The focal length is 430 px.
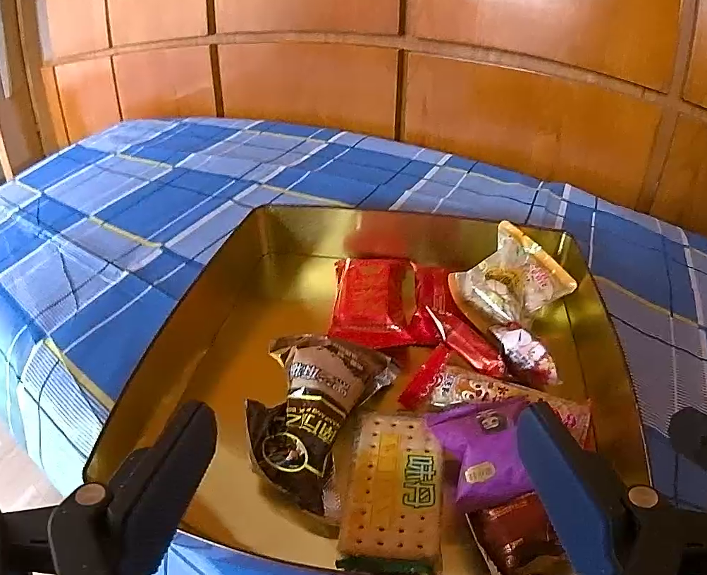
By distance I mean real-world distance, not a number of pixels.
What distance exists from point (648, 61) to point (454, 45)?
266mm

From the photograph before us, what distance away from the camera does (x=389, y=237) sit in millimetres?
364

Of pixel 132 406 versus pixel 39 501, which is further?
pixel 39 501

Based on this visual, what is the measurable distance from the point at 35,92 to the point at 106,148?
78.29 inches

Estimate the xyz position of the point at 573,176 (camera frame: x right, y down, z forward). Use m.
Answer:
(0.306, -0.155, 0.534)

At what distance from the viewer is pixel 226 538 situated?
7.62 inches

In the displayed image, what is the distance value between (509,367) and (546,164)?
399mm

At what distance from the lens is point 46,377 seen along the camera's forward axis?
275 millimetres

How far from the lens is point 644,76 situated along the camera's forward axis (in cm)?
40.7

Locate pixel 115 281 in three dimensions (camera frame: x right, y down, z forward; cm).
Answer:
(-22.4, -0.5, 36.4)

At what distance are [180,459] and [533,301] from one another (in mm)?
281

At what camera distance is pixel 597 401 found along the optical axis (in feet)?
0.785

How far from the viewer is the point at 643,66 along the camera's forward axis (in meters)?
0.400

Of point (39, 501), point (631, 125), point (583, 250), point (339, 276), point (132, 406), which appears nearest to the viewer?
point (132, 406)

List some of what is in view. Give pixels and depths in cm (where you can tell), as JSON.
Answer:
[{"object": "gold tray", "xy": [228, 329], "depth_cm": 31.8}, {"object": "dark brown pack", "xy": [313, 406], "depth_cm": 21.6}, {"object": "cracker pack", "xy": [394, 487], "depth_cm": 19.9}, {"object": "clear bag", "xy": [510, 279]}, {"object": "purple pack", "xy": [482, 456], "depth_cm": 18.8}]

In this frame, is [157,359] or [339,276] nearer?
[157,359]

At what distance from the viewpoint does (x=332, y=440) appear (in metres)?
0.211

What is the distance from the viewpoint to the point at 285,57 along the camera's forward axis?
64.6 centimetres
